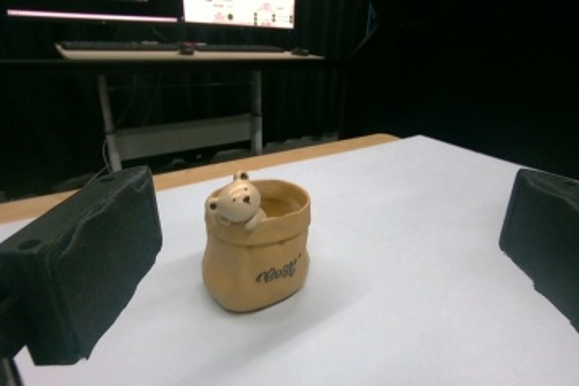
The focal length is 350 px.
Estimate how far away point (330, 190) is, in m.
0.47
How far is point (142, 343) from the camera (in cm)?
23.2
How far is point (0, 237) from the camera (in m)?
0.33
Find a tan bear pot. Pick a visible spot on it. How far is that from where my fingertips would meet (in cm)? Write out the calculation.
Where the fingertips would meet: at (321, 177), depth ≈ 10.8 cm
Tan bear pot: at (256, 259), depth ≈ 24.3 cm
Ahead = object depth − fingertip depth = 24.3 − 10.8 = 13.5 cm
Right of the fingertips ≈ -3.9 cm
Down from the fingertips ≈ 5.1 cm
Distance = √(ahead² + right² + down²) = √(13.5² + (-3.9)² + 5.1²) = 14.9 cm
